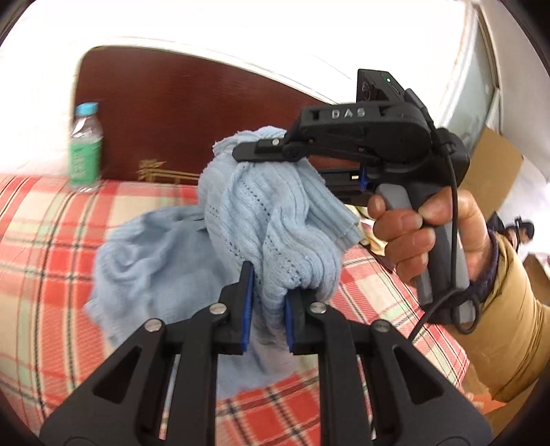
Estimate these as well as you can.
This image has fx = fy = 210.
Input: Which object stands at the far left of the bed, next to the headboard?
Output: A clear and green bottle with a blue cap stands next to the headboard.
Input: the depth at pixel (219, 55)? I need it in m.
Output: 0.277
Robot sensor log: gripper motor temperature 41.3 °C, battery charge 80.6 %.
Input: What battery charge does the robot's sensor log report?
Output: The log reports a battery charge of 80.6 %.
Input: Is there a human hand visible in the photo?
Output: Yes, a human hand is visible on the right side, holding a black device.
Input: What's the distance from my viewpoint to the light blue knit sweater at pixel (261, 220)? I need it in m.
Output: 0.120
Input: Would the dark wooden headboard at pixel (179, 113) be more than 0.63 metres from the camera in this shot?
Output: no
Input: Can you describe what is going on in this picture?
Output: A person's hand holds a black gripper device that is lifting a piece of light blue-grey fabric from a bed with a plaid cover, while other black gripper fingers show at the bottom of the view.
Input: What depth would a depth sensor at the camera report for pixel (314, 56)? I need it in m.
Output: 0.343
